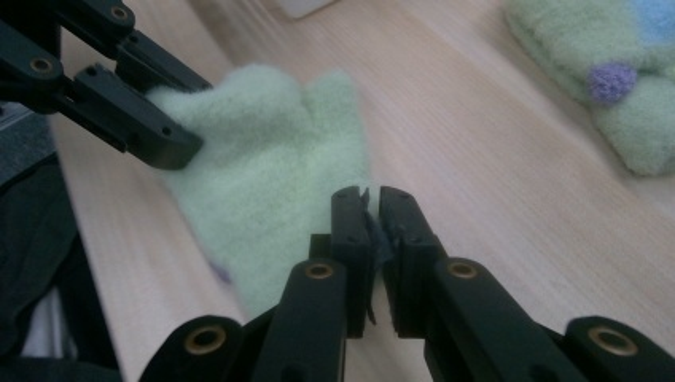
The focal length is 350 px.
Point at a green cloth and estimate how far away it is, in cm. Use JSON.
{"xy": [282, 155], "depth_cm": 11.9}
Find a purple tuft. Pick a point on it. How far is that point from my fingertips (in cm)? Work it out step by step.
Where the fingertips would meet: at (364, 211), depth: about 11.2 cm
Purple tuft: at (612, 77), depth: about 12.6 cm
Ahead = object depth - fingertip depth = 12.6 - 11.2 = 1.4 cm
Right of the fingertips: about 9.2 cm
Down from the fingertips: about -4.8 cm
Total distance = sqrt(ahead^2 + right^2 + down^2) = sqrt(1.4^2 + 9.2^2 + (-4.8)^2) = 10.5 cm
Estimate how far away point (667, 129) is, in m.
0.12
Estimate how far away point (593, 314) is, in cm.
11.1
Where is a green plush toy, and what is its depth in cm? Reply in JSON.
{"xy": [599, 43], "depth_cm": 12.9}
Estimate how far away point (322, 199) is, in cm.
11.5
